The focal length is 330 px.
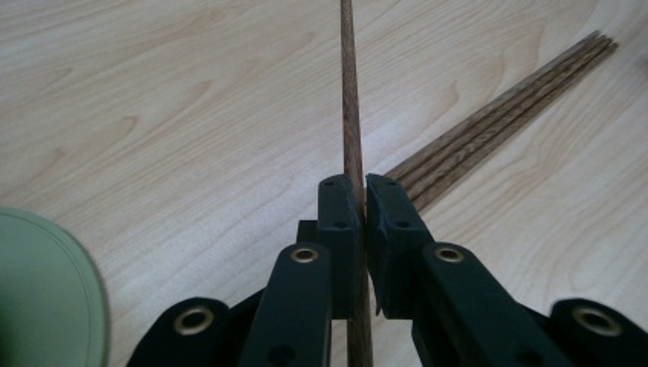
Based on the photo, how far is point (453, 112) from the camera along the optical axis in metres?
0.212

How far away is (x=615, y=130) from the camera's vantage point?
0.690 ft

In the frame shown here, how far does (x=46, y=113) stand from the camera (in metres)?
0.198

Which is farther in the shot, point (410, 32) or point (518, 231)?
point (410, 32)

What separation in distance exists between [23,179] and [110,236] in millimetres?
63

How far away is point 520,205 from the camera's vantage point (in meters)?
0.182

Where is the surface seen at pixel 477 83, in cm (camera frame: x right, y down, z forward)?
(10.4, -6.9, 22.5)

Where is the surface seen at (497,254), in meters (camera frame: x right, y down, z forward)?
(0.088, 0.036, 0.167)

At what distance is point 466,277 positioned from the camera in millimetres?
62

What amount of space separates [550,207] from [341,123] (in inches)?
5.00

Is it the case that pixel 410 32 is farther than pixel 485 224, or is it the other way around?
pixel 410 32

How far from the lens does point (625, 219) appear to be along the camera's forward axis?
180 mm

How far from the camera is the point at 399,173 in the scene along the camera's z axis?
18.1 cm

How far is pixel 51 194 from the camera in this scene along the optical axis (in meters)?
0.173

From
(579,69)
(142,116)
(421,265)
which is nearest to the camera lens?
(421,265)

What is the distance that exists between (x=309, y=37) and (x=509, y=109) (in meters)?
0.145

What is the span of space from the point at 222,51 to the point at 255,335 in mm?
223
